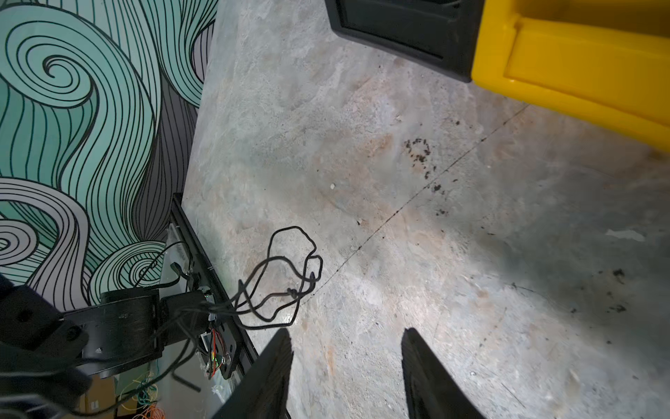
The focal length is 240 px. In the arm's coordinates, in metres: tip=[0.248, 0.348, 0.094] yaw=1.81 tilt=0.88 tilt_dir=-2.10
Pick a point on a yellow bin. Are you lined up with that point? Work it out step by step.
Yellow bin: at (578, 57)
Where the gripper would land if lowered straight down: (426, 296)
Error right in the picture: about 0.077 m
Error up in the picture: about 0.099 m
Picture right, in the arm's axes = (cos(yaw), sin(yaw)) = (cos(1.81), sin(1.81)) = (-0.237, 0.972)
Picture up, in the arm's axes = (-sin(yaw), cos(yaw)) = (-0.972, -0.237)
Move = error right * picture right + error up * picture up = 0.077 * (-0.237, 0.972) + 0.099 * (-0.972, -0.237) = (-0.114, 0.051) m
New position = tip + move = (0.248, 0.348) + (-0.114, 0.051) = (0.134, 0.399) m
Length of the move = sqrt((-0.114)^2 + 0.051^2) = 0.125 m
Lined up (within 0.02 m)? 0.125 >= 0.02, so no
